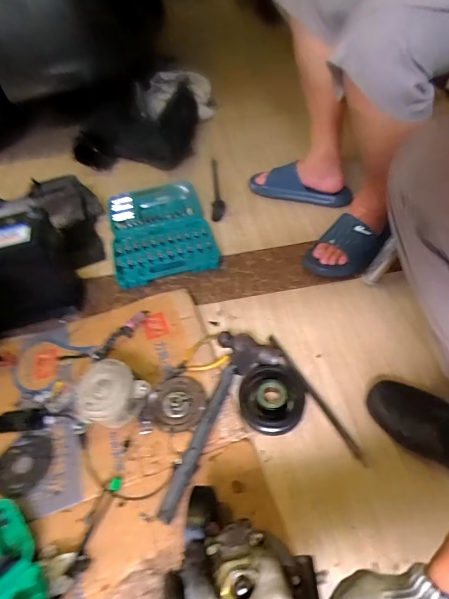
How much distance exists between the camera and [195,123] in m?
1.361

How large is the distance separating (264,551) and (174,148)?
4.017ft

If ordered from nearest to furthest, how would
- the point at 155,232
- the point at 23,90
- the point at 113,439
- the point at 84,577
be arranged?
the point at 84,577 < the point at 113,439 < the point at 155,232 < the point at 23,90

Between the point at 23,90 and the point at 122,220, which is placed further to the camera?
the point at 23,90

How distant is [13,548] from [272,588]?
1.323 feet

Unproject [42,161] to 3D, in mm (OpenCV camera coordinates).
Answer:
(-621, -470, 1271)

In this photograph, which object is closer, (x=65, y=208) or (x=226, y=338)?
(x=226, y=338)

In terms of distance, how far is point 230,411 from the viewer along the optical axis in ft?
2.074

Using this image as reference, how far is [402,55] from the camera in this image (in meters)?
0.498

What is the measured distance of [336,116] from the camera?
2.912 feet

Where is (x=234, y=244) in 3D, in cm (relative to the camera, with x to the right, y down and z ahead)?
(2.5, -14.1, 95.7)

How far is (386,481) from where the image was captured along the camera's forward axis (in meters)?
0.542

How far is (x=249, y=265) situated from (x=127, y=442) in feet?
1.564

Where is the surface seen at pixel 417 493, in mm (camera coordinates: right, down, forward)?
(272, 274, 526)

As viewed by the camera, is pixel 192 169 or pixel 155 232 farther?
pixel 192 169

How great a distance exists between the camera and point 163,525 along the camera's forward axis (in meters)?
0.528

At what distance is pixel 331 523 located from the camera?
1.702 ft

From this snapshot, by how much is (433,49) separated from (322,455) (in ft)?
1.934

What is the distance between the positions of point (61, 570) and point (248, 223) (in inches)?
32.12

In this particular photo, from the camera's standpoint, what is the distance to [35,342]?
77.6cm

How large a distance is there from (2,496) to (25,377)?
21.2 cm

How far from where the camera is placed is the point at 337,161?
95.5cm

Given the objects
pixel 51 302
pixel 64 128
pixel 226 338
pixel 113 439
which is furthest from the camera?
pixel 64 128
